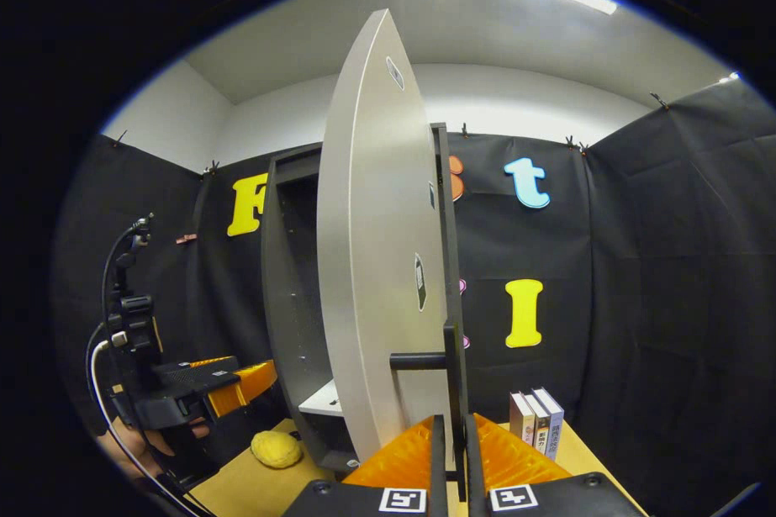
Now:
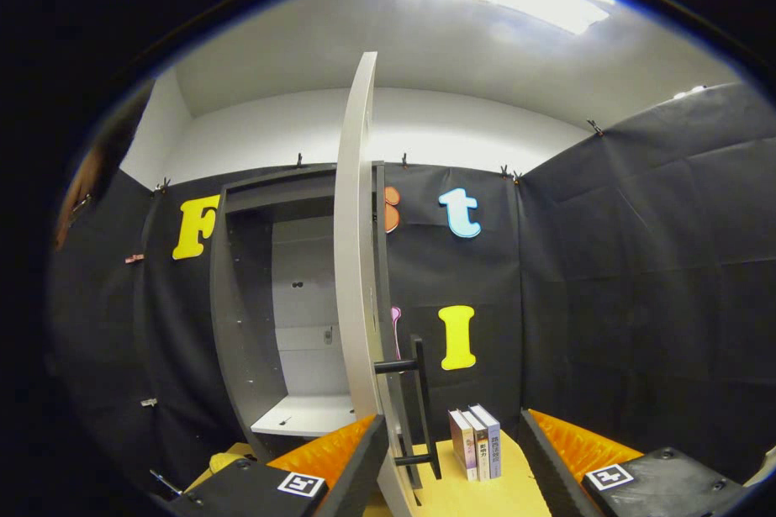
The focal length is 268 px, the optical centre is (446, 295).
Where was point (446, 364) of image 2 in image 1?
[510, 341]
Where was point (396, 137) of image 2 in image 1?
[452, 109]
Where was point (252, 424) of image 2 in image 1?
[300, 403]
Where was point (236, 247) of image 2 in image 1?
[289, 218]
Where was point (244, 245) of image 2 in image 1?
[298, 215]
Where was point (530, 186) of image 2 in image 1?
[598, 157]
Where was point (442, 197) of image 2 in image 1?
[508, 167]
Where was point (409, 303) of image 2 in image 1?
[476, 275]
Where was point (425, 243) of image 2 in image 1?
[493, 213]
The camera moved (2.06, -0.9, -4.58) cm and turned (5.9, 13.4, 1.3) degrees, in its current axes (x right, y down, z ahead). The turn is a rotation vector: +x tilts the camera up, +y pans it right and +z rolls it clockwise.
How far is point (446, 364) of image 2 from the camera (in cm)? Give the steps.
Match in image 1: (510, 341)
Lens distortion: too large to triangulate
Depth by eye ≈ 104.0 cm
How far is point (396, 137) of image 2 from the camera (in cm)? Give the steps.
Match in image 1: (452, 109)
Lens distortion: too large to triangulate
Depth by eye ≈ 108.0 cm
